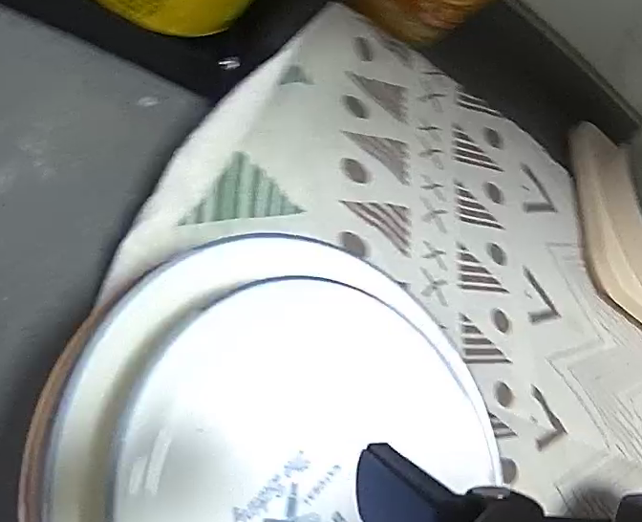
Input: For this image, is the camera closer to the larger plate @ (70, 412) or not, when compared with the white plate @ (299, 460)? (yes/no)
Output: Yes
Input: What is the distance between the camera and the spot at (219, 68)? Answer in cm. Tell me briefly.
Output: Measured from the camera, the spot at (219, 68) is 30.7cm away.
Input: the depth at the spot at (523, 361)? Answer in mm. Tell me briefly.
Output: The camera is separated from the spot at (523, 361) by 417mm.
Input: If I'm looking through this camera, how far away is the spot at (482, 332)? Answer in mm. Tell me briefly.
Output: The spot at (482, 332) appears at a camera distance of 400mm.
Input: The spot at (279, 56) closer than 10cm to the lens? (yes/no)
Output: No
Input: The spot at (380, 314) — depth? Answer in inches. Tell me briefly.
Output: The spot at (380, 314) lies at roughly 11.0in from the camera.
